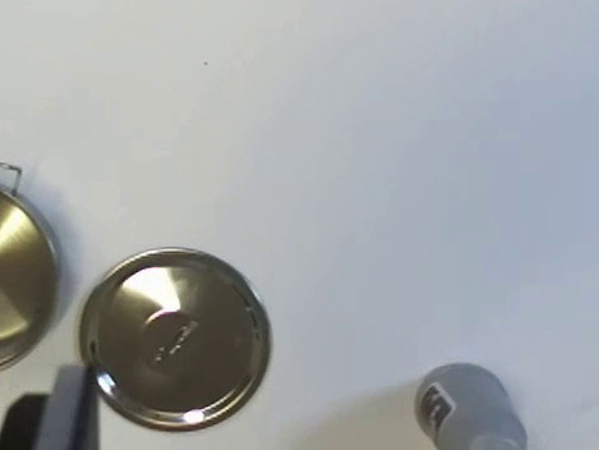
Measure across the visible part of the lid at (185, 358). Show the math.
Physical span ≈ 9.7 cm
Edge pixels: (134, 256), (216, 420)
Apparent span = √((216 - 134)² + (420 - 256)²) = 183 px
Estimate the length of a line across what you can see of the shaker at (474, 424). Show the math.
Physical span ≈ 4.2 cm
Edge pixels: (437, 449), (509, 401)
Apparent span = √((509 - 437)² + (449 - 401)²) = 87 px
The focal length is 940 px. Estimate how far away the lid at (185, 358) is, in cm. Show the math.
Distance from the camera = focal length × physical span / apparent span = 940 × 9.7 / 183 = 49.8 cm
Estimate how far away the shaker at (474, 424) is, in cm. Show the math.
Distance from the camera = focal length × physical span / apparent span = 940 × 4.2 / 87 = 45.4 cm
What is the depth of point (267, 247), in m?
0.47
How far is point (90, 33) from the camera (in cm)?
45.6
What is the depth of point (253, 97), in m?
0.46
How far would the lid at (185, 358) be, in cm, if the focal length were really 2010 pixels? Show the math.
Distance from the camera = focal length × physical span / apparent span = 2010 × 9.7 / 183 = 106.5 cm
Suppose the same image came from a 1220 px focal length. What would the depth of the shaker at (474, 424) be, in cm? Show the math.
Distance from the camera = focal length × physical span / apparent span = 1220 × 4.2 / 87 = 58.9 cm
